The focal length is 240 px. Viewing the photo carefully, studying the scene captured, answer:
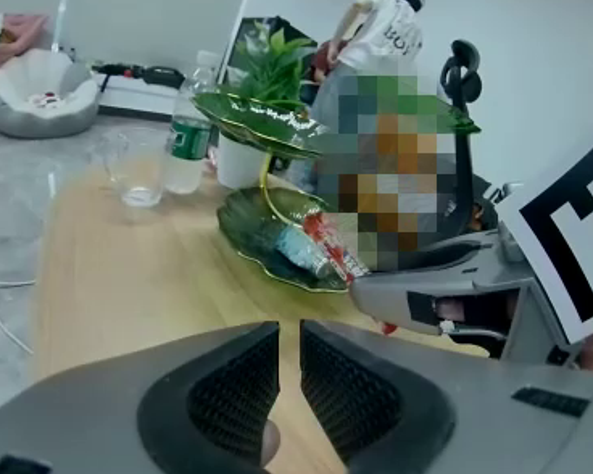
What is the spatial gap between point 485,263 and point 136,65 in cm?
298.9

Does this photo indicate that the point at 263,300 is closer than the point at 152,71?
Yes

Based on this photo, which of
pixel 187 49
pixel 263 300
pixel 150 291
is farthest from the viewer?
pixel 187 49

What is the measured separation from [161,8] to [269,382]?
3.02m

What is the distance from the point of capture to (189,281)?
25.8 cm

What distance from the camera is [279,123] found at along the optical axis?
0.983ft

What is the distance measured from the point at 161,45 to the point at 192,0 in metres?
0.58

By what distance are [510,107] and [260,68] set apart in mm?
1927

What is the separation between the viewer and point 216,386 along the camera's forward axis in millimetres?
73

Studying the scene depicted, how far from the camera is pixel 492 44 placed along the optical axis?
1203 mm

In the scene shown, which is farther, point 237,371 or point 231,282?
point 231,282

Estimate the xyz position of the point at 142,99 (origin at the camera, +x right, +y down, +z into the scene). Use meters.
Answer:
(-1.552, -1.335, 1.927)

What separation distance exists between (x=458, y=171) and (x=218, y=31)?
9.101ft

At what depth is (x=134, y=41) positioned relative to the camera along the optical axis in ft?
5.42

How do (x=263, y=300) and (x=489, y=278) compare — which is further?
(x=263, y=300)

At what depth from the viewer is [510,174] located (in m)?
1.37

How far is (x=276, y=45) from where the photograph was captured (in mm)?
368

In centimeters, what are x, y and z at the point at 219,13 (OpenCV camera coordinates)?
(-82.2, -235.7, 187.0)

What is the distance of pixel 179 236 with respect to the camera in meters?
0.31

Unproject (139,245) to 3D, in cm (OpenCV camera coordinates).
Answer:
(-19.0, 1.6, 26.6)

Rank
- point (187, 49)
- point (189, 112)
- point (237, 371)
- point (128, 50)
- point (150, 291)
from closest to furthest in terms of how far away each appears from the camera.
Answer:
1. point (237, 371)
2. point (150, 291)
3. point (189, 112)
4. point (128, 50)
5. point (187, 49)

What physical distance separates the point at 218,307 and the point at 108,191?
26.4cm

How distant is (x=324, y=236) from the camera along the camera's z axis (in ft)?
0.67
